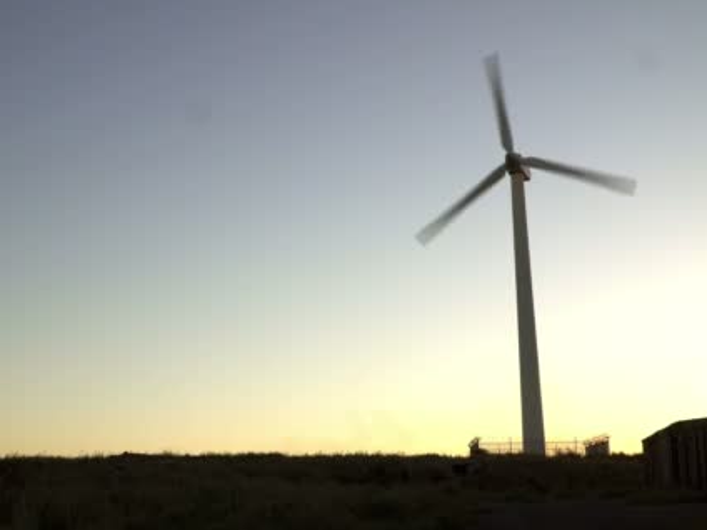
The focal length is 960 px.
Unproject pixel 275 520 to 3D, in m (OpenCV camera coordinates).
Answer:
(-1.85, 6.09, 22.78)

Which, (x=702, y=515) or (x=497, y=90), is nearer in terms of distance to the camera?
(x=702, y=515)

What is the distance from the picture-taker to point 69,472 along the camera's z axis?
34289 millimetres

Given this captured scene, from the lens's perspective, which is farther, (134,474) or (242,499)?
(134,474)

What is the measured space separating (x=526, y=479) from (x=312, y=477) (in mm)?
10255

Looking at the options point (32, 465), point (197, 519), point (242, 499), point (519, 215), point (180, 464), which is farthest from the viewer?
point (519, 215)

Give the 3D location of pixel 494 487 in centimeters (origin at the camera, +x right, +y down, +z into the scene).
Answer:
(624, 989, 4317)

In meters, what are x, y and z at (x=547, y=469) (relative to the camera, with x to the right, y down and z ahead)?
(9.58, 10.11, 48.27)

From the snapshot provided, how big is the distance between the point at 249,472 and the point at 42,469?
38.9 feet

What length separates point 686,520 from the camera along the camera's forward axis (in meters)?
23.2

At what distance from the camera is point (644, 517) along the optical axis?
2472 centimetres

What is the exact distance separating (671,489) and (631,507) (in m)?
8.04

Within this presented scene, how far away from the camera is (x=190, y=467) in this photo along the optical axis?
142 feet

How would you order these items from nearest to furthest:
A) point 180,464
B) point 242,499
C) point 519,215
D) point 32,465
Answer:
point 242,499 → point 32,465 → point 180,464 → point 519,215

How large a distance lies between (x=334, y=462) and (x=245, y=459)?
8863 mm

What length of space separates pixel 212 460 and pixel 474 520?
2921 centimetres

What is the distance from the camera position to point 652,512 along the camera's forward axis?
2629 centimetres

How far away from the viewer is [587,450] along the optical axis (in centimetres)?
7628

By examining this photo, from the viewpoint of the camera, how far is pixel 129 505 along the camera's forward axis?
25040mm

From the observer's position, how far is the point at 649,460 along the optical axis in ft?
147

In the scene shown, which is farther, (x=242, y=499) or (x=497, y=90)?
(x=497, y=90)

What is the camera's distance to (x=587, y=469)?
4961 cm

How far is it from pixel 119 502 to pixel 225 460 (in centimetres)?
2898
